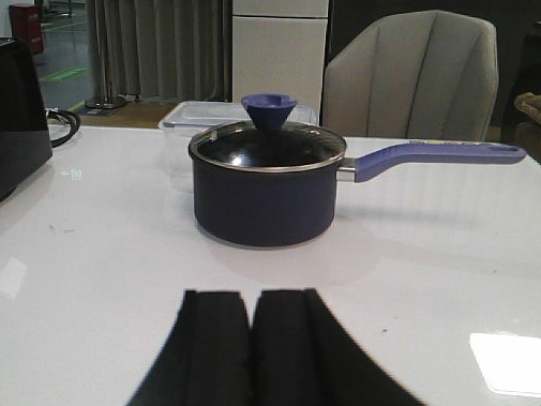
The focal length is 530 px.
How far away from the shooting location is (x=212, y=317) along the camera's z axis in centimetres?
10.3

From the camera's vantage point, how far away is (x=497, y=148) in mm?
548

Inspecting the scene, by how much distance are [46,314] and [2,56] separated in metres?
0.341

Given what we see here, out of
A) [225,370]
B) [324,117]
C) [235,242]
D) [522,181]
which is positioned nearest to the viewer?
[225,370]

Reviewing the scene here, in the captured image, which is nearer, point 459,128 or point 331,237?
point 331,237

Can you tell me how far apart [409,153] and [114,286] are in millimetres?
319

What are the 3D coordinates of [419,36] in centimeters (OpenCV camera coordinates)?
(42.2, -47.3, 152.3)

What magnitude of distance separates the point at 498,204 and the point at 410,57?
0.958m

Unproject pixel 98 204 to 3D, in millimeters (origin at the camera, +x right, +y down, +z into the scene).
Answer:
(-209, 1, 631)

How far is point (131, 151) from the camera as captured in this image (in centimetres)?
81.2

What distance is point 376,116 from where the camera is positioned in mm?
1597

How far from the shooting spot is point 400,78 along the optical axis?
1.554m

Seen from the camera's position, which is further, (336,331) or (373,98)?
(373,98)

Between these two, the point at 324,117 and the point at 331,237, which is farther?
the point at 324,117

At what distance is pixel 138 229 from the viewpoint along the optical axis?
57.5cm

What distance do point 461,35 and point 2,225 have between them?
128.7cm

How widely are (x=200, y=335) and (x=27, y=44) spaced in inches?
26.63

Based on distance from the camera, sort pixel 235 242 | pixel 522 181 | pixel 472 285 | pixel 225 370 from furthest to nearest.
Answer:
1. pixel 522 181
2. pixel 235 242
3. pixel 472 285
4. pixel 225 370

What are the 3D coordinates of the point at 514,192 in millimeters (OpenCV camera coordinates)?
(319, -15, 717)

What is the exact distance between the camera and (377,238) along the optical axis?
0.582 metres

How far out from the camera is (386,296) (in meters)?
0.479

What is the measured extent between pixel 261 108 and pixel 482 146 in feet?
0.744

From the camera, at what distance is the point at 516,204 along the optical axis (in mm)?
683
